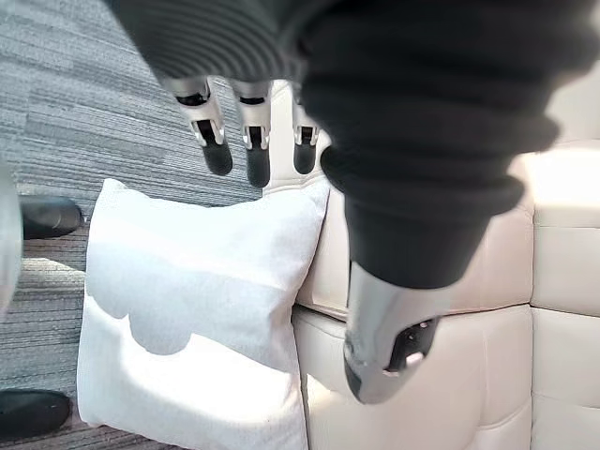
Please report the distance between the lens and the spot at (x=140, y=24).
approx. 6.4 centimeters
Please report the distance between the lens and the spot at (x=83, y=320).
approx. 44.4 centimeters
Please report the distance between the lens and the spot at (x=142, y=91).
approx. 56.6 centimeters
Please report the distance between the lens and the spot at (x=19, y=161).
approx. 45.0 centimeters
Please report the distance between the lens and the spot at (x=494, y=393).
approx. 50.5 centimeters
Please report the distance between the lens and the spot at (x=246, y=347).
approx. 35.4 centimeters
